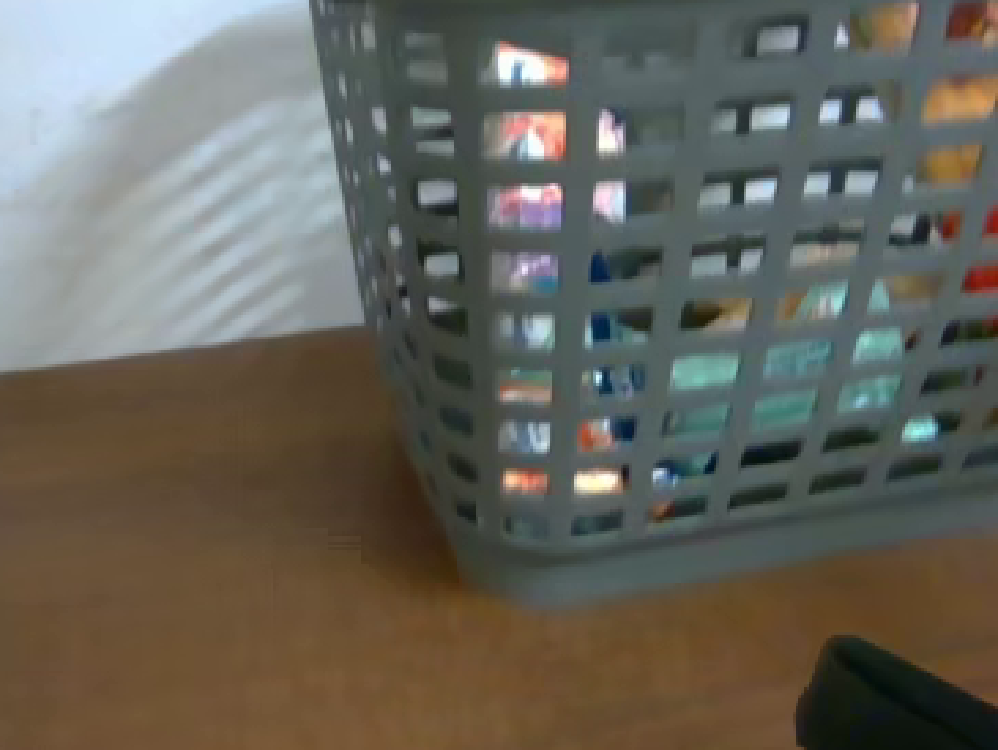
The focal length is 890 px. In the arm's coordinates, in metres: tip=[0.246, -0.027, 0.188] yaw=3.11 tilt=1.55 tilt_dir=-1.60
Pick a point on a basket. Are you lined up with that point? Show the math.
Basket: at (791, 140)
Where the gripper would land if it went straight down: below the image
Offset right in the image: about 0.129 m
Offset up in the image: about 0.208 m
Image right, in the arm's axes = (cos(yaw), sin(yaw)) = (cos(3.11), sin(3.11)) = (-1.000, 0.032)
Image up, in the arm's axes = (-sin(yaw), cos(yaw)) = (-0.032, -1.000)
Move = offset right * image right + offset up * image up = 0.129 * (-1.000, 0.032) + 0.208 * (-0.032, -1.000) = (-0.136, -0.204) m
Target = tip + move = (0.246, -0.027) + (-0.136, -0.204) = (0.110, -0.231) m
Distance to move = sqrt((-0.136)^2 + (-0.204)^2) = 0.245 m
Lined up (within 0.02 m)? 0.245 >= 0.02, so no
